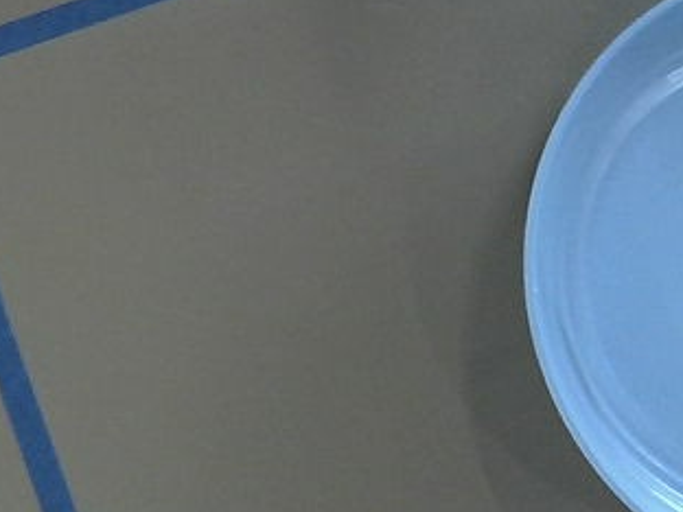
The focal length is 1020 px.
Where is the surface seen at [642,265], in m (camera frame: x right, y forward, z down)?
(0.099, 0.350, 0.003)

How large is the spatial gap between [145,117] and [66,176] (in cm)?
3.2

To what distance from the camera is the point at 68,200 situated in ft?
1.047

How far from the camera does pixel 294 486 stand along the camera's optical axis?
0.329m

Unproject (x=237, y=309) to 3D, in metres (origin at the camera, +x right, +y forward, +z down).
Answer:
(-0.034, 0.328, 0.017)

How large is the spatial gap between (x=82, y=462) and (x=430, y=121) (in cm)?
15.8

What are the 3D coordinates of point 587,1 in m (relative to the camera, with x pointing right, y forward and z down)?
(0.083, 0.355, -0.087)

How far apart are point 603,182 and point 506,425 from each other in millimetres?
86

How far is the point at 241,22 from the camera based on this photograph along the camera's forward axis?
0.332 meters

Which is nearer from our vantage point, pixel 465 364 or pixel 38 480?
pixel 38 480

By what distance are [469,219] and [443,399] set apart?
0.060 metres

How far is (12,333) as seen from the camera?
314mm

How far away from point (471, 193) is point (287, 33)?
81mm

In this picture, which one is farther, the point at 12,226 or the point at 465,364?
the point at 465,364

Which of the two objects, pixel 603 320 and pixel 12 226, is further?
pixel 603 320

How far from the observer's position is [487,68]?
0.347m

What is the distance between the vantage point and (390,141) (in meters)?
0.340

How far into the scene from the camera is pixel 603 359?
1.129ft

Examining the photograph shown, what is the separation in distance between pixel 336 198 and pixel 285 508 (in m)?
0.101

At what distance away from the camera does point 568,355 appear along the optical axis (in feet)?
1.099

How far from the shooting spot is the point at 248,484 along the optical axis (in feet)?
1.070
